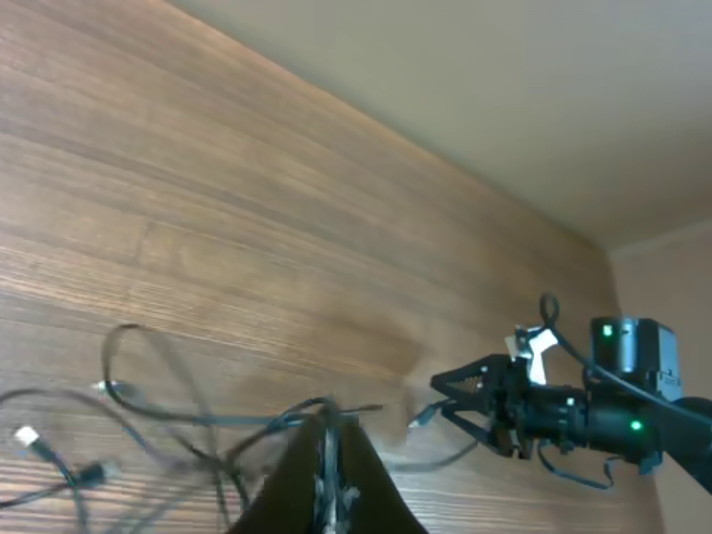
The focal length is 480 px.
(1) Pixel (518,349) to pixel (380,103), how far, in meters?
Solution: Approximately 0.397 m.
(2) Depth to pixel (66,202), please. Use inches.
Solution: Its depth is about 16.2 in.
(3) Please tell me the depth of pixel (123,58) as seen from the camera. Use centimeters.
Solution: It's roughly 49.2 cm from the lens.
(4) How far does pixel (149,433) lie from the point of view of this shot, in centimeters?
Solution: Pixel (149,433) sits about 39.6 cm away.
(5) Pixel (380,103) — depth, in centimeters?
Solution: Looks like 70.5 cm.
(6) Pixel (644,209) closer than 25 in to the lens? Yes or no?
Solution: No
